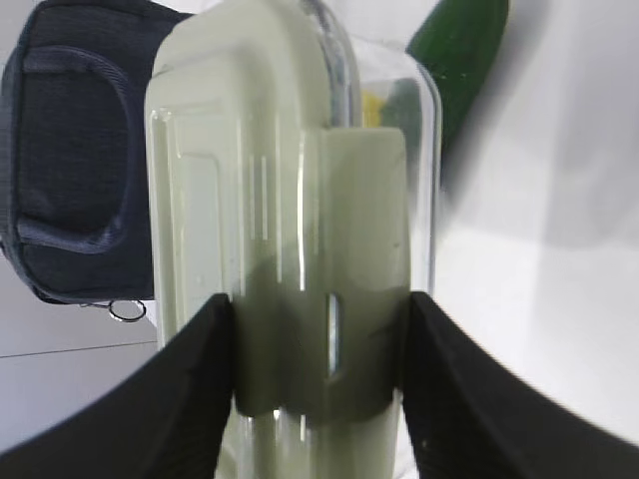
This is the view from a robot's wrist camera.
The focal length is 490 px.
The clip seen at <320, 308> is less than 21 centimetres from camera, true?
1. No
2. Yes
2.
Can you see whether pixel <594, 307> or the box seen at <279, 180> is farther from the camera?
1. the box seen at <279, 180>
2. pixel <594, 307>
2.
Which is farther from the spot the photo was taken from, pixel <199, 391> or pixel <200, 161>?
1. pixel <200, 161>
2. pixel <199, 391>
1.
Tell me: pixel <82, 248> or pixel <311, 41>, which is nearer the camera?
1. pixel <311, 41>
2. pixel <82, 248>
1.
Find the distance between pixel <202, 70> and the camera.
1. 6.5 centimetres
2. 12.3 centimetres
2.
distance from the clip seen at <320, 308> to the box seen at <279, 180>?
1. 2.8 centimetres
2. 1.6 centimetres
1.
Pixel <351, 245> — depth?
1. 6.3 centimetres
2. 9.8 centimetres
2.
